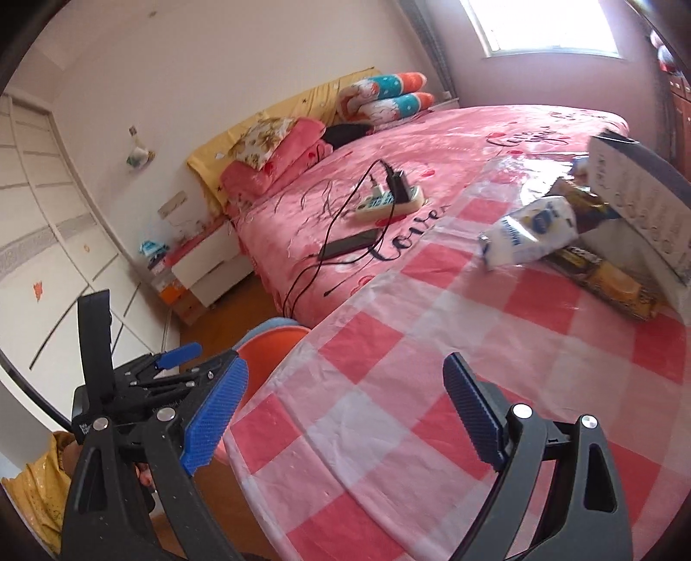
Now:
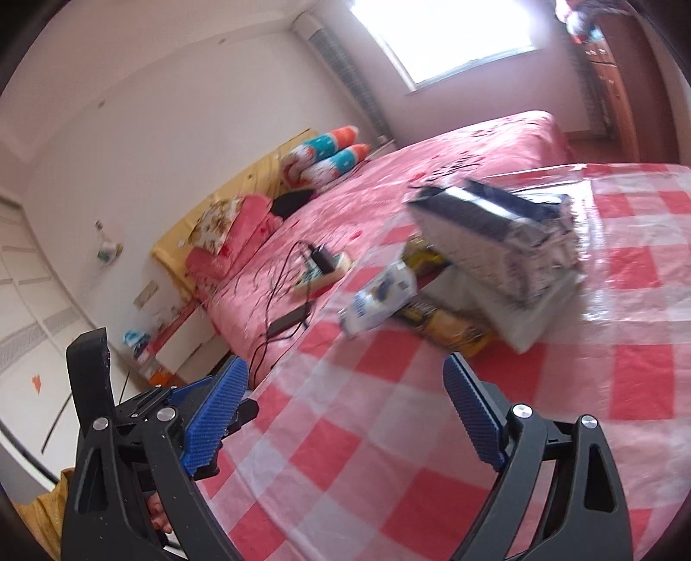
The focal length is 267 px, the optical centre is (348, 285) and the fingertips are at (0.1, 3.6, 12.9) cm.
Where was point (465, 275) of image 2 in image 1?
[633, 233]
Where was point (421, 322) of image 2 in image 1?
[583, 269]
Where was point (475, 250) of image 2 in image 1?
[662, 210]
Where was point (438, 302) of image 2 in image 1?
[600, 254]
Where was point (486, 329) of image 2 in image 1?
[655, 294]
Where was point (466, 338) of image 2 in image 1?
[640, 298]
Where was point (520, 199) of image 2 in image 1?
out of view
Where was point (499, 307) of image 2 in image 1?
[668, 276]
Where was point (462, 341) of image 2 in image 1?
[636, 300]
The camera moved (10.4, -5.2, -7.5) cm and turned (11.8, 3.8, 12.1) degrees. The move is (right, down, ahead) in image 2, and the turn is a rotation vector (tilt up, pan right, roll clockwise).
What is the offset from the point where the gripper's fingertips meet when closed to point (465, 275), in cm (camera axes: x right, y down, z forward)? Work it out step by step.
Match in image 1: (633, 233)
Lens distortion: too large to triangulate
Depth ~ 21.0 cm
Right of the camera ~ 9.9 cm
Down from the camera ~ -0.8 cm
Offset = (right, down, depth) - fingertips = (9.9, -0.8, 21.0) - (0.1, 3.6, 12.9) = (9.8, -4.4, 8.1) cm
Would the fingertips close on that exact spot? no
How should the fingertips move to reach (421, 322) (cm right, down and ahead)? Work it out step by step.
Match in image 1: (583, 269)
Lens distortion: too large to triangulate
Depth ~ 23.7 cm
Right of the camera ~ 6.7 cm
Down from the camera ~ 3.4 cm
Offset = (right, down, depth) - fingertips = (6.7, 3.4, 23.7) - (0.1, 3.6, 12.9) = (6.6, -0.2, 10.8) cm
Would the fingertips close on that exact spot? no
